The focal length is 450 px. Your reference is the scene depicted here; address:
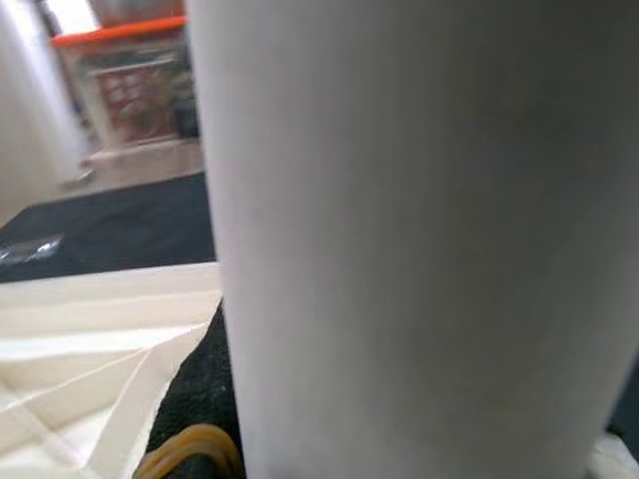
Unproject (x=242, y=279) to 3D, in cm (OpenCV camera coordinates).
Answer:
(-1.0, 0.5, 5.6)

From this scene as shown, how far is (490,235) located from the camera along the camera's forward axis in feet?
0.142

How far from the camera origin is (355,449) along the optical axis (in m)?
0.057

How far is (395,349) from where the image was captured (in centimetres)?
4.9

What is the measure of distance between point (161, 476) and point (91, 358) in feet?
0.979

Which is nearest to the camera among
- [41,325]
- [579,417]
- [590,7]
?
[590,7]

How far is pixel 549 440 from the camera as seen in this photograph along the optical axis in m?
0.056

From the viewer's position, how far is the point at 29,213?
62.0cm

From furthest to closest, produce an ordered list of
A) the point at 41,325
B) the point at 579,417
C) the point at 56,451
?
the point at 41,325, the point at 56,451, the point at 579,417

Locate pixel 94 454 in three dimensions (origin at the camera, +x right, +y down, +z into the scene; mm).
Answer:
(-122, 116, 239)

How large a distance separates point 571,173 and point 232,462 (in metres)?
0.057

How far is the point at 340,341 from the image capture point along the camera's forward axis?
51 mm

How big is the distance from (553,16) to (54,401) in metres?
0.329

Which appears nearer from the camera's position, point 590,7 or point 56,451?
point 590,7

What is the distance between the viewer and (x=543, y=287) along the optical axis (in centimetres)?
4.5

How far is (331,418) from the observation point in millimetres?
56

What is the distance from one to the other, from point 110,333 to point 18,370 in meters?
0.064

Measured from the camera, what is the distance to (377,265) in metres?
0.046

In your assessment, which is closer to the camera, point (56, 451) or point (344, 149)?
point (344, 149)

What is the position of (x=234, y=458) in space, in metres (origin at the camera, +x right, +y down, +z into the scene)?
(-0.012, 0.032, 0.064)

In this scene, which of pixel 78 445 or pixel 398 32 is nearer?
pixel 398 32

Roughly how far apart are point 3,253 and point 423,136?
60.1 centimetres

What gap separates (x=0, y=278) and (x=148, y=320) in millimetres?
223
